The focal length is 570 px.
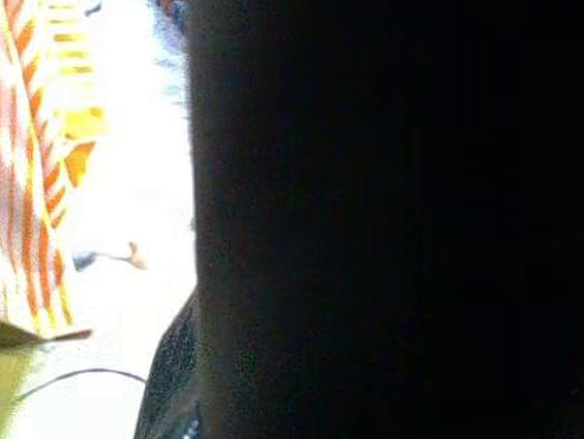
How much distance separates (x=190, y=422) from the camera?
73mm

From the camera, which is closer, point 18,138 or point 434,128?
point 434,128

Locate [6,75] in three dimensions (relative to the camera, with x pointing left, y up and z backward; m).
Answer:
(0.462, 0.232, -0.876)

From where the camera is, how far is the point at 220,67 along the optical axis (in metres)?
0.050

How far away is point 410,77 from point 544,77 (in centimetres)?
1.1

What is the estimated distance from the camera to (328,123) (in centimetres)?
4.9

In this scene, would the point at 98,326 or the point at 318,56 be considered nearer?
the point at 318,56

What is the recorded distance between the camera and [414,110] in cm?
4.8

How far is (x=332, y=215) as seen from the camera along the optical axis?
0.054 meters

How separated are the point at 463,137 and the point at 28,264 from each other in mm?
1130

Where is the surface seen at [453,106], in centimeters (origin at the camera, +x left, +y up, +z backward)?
(-1.4, 1.0, -4.8)

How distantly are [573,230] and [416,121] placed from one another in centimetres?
1.8

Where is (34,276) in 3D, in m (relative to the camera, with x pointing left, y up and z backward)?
(0.498, -0.110, -1.071)

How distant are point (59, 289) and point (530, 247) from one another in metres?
1.183

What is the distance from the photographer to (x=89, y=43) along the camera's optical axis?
41.51 inches

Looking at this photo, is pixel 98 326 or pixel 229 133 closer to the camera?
pixel 229 133

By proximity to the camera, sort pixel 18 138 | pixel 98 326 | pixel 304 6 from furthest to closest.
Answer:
pixel 98 326
pixel 18 138
pixel 304 6

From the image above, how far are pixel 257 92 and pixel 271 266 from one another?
19 mm

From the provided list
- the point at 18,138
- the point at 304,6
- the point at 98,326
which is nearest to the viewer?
the point at 304,6

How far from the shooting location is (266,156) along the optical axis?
0.171 ft

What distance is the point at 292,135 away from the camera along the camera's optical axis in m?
0.050

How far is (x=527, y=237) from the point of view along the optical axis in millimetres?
54
